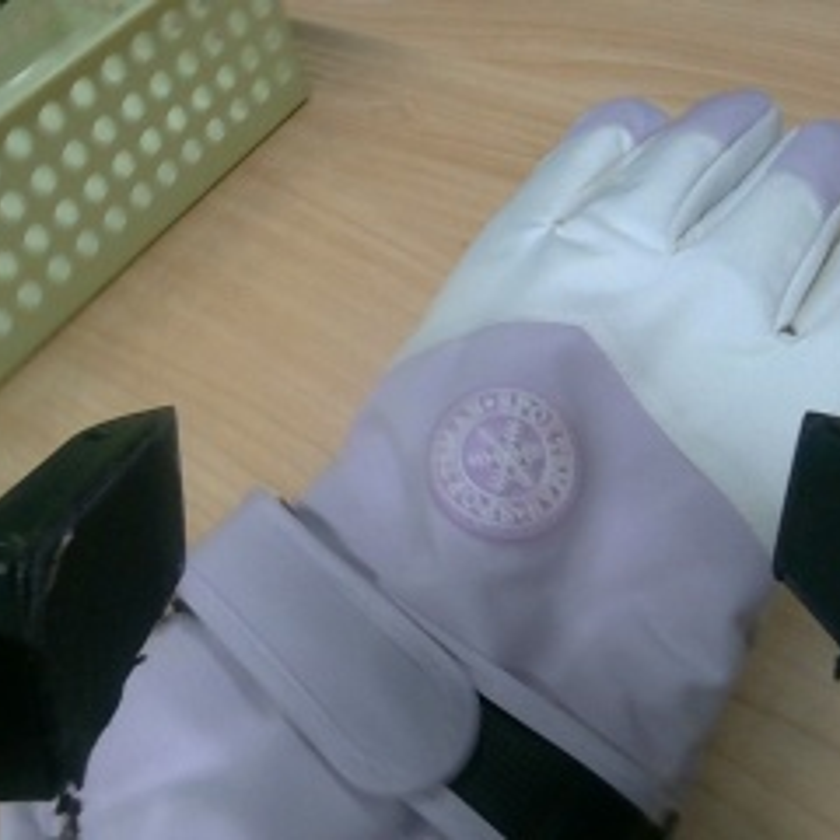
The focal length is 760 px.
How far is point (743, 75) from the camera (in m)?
0.311
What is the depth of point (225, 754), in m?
0.129
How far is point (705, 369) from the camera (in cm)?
14.9
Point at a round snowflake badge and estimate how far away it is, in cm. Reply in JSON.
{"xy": [502, 460], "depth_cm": 13.9}
